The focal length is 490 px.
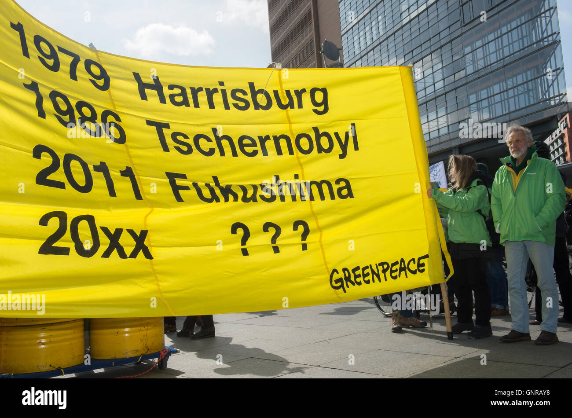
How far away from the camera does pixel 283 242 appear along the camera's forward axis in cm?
412

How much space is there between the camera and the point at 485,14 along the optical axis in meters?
28.5

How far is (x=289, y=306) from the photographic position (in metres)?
3.97

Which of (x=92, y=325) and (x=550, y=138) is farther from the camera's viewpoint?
(x=550, y=138)

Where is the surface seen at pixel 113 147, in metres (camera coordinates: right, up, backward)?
(-1.35, 0.48, -3.83)

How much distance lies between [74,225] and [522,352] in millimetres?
4074

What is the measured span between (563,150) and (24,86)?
92.3 ft

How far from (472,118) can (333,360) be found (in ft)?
96.2

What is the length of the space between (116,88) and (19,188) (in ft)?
3.61

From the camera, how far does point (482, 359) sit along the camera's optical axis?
4301 mm

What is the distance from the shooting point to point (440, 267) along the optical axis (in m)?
4.57

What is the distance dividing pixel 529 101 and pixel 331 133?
26279mm

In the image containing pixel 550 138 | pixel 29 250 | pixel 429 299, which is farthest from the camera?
pixel 550 138

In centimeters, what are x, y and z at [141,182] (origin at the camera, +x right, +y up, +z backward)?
(-115, 21, -388)

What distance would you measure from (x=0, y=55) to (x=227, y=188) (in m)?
1.86

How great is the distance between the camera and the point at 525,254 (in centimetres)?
512

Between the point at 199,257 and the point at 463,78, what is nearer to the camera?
the point at 199,257

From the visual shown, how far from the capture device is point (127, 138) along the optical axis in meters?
3.88

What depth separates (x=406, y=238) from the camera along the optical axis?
178 inches

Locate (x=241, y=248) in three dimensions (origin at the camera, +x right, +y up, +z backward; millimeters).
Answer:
(-364, -324, -3979)

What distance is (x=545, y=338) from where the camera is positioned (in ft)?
15.7

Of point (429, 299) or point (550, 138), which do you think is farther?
point (550, 138)

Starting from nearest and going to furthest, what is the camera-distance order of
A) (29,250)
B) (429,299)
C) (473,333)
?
(29,250) < (473,333) < (429,299)
